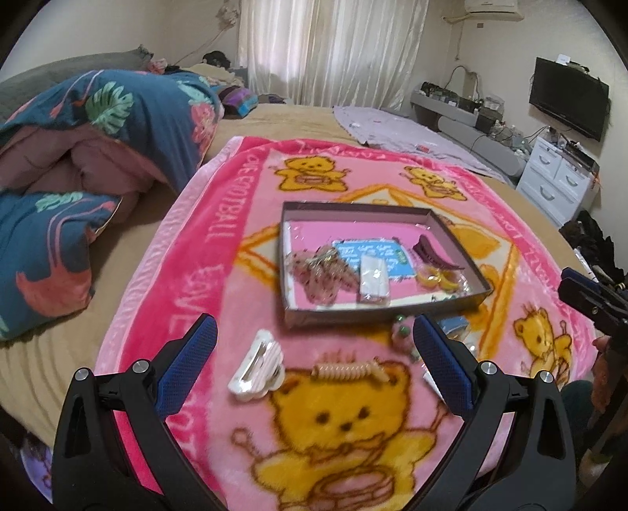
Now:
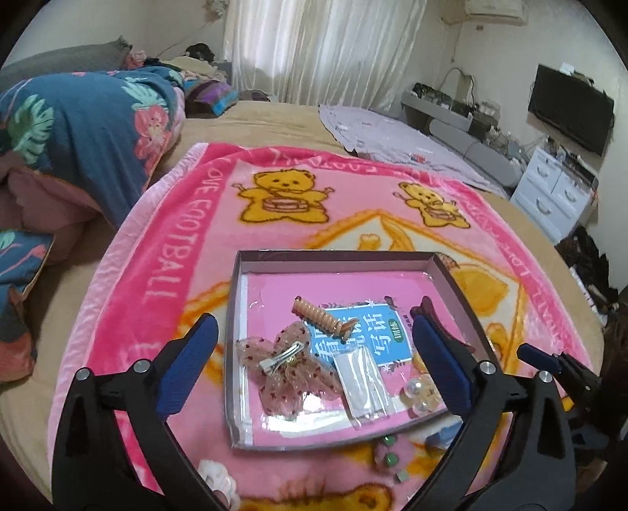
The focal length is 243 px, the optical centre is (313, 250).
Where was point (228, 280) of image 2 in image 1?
[274, 224]
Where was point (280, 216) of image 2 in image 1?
[309, 186]
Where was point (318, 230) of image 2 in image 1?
[339, 195]
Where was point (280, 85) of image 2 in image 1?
[295, 89]
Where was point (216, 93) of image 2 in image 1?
[240, 97]
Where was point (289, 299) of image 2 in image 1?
[321, 235]
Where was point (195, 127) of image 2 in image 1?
[225, 126]
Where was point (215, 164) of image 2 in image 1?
[252, 151]
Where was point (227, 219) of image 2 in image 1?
[268, 188]
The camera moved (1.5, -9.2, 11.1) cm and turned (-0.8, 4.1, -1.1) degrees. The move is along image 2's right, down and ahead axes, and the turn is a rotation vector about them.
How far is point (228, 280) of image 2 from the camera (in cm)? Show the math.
Same point in image 1: (274, 224)
Lens distortion: small
With the camera's turn undone = (274, 224) rotated by (0.8, -4.1, 1.1) degrees = (256, 219)
Shift in y = 219 - 280 = -61 px
Pixels from centre = 219 - 250 = -31 px
Depth = (focal length × move down - pixels from centre × move ahead) / shift = (243 × (-9.2) - (-31) × 11.1) / (-61) = (-2235.6 - (-344.1)) / (-61) = -1891.5 / (-61) = 31.0 cm
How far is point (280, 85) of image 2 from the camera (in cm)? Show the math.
Same point in image 1: (295, 89)
Lens distortion: too large to triangulate
Depth by eye ≈ 211.7 cm
